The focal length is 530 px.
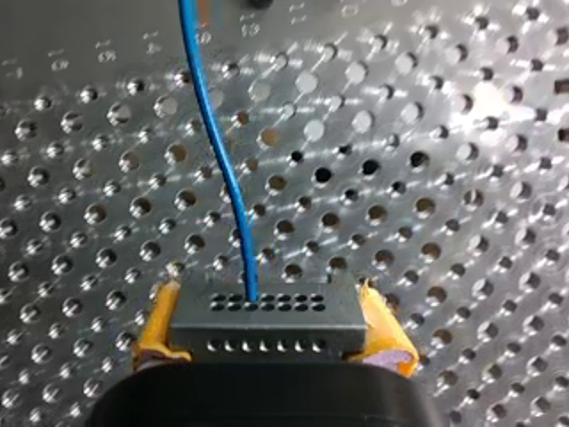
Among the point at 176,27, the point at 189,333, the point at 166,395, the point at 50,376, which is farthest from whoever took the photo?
the point at 50,376

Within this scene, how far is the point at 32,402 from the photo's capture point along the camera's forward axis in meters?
0.24

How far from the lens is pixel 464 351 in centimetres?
24.5

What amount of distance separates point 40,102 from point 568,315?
0.800ft

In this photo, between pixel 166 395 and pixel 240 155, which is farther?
pixel 240 155

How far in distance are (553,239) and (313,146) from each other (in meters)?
0.11

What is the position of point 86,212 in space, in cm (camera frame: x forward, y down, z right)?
(23.0, 0.0, -8.6)

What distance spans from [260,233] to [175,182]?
0.04 meters

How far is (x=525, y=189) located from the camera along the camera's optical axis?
230 millimetres

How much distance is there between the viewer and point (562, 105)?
8.82 inches

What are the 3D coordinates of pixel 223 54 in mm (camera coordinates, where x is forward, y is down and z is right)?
(219, -65, -25)

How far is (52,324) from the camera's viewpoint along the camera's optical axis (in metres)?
0.24

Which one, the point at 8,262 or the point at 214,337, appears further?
the point at 8,262

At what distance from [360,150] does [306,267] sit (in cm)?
5.5

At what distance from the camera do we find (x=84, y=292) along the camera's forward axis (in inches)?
9.28

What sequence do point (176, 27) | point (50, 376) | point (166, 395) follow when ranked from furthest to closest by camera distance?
point (50, 376) > point (176, 27) > point (166, 395)

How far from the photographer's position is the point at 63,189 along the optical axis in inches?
8.97

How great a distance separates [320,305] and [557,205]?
0.519 ft

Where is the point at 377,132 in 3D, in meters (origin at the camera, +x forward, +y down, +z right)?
(0.225, -0.033, 0.039)

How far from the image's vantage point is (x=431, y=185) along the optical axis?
22.9 cm

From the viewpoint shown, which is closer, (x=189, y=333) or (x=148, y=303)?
(x=189, y=333)

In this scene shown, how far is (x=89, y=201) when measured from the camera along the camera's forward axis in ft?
0.75

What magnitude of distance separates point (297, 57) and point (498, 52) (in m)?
0.08
